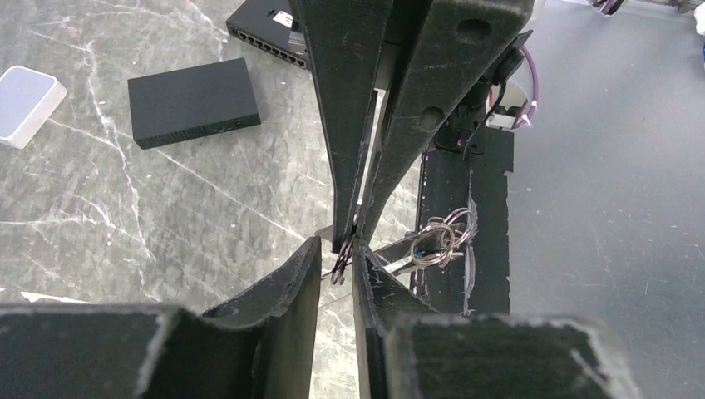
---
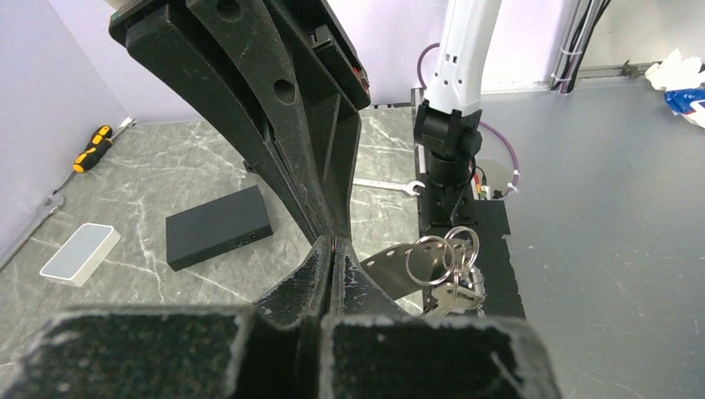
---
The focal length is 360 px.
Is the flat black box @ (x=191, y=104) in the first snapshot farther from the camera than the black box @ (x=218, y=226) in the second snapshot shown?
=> no
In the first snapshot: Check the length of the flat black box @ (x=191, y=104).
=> 6.2 inches
